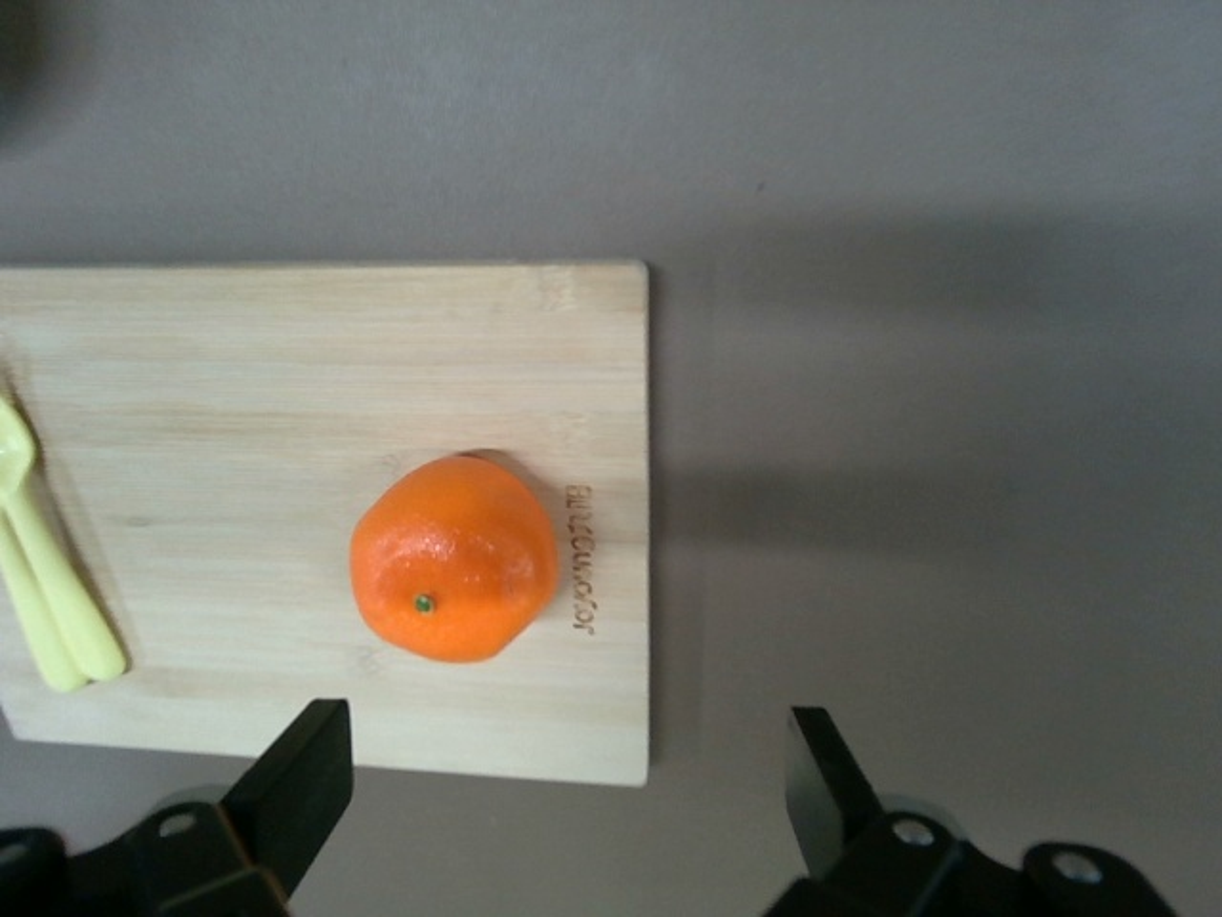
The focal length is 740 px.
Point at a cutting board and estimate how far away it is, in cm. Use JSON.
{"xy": [222, 415], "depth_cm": 29.8}
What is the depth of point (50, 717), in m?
0.374
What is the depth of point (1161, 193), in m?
0.246
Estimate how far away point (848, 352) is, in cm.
27.5
